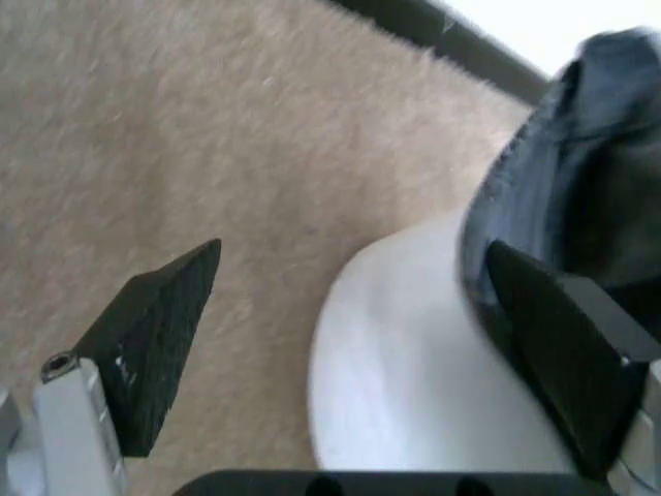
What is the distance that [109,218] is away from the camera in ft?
0.714

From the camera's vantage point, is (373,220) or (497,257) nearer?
(497,257)

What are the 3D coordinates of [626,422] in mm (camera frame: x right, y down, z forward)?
(68, 30, 76)

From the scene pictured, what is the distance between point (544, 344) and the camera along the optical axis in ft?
0.323

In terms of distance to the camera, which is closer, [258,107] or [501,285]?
[501,285]

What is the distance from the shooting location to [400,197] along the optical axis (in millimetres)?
387

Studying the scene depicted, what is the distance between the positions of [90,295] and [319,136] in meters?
0.212

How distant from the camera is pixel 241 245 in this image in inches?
10.58

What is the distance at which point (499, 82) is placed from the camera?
52.4cm

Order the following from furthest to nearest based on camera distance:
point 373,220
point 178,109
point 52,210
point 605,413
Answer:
1. point 373,220
2. point 178,109
3. point 52,210
4. point 605,413

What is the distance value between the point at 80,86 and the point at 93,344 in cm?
20.4

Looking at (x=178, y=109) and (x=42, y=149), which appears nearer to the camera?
(x=42, y=149)

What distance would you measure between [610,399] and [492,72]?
0.513 m

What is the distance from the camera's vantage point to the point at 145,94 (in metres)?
0.238

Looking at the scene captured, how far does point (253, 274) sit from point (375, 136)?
18.7cm

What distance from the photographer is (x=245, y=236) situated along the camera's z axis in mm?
272

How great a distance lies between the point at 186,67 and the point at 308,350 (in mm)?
200

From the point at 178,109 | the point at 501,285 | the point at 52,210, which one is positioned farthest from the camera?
the point at 178,109

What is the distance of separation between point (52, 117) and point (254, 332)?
17.1 cm

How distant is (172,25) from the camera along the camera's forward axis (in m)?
0.256

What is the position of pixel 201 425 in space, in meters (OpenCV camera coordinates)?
(-0.091, 0.095, 0.239)

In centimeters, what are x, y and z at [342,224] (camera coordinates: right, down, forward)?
(1.4, -1.9, 33.2)

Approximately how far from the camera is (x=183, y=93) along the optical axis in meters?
0.255
